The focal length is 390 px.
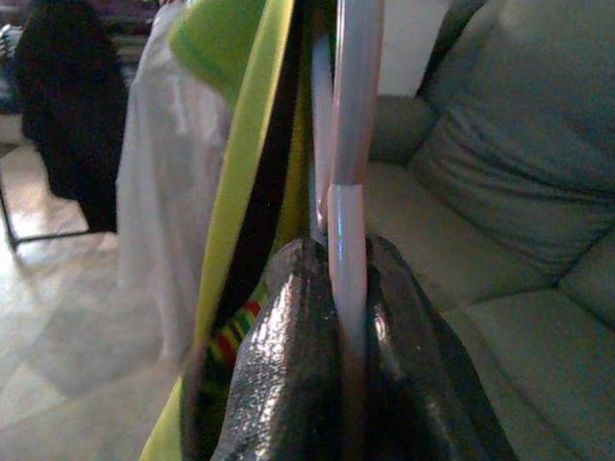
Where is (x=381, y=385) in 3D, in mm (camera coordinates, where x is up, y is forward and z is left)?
(-24, 60, -12)

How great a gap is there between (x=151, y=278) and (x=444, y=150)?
0.75 metres

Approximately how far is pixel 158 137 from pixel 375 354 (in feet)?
2.37

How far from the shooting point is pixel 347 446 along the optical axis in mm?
64

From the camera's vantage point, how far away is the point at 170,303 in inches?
33.08

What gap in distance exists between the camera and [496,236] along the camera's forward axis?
2.800ft

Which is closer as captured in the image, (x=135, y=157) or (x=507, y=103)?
(x=135, y=157)

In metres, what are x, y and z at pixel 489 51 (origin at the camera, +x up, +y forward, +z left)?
(0.427, 0.926, -0.440)

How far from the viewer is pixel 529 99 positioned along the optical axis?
83.5cm

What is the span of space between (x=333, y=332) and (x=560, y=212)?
926mm

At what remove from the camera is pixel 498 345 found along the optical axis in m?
0.59

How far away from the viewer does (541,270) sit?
816 millimetres

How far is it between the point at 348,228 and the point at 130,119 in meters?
0.70

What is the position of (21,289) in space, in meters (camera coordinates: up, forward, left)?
(-0.167, 1.056, 0.780)

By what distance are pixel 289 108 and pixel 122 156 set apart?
68.3cm

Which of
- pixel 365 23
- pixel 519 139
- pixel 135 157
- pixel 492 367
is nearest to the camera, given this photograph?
pixel 365 23

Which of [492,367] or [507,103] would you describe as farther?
[507,103]

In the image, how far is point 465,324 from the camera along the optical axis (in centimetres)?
61.3

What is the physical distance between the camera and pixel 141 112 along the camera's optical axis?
2.164 ft

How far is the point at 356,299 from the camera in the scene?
6.7 centimetres

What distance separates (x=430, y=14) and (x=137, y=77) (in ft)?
2.50

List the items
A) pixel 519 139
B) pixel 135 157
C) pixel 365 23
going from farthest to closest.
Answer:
pixel 519 139 > pixel 135 157 > pixel 365 23

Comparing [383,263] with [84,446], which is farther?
[84,446]
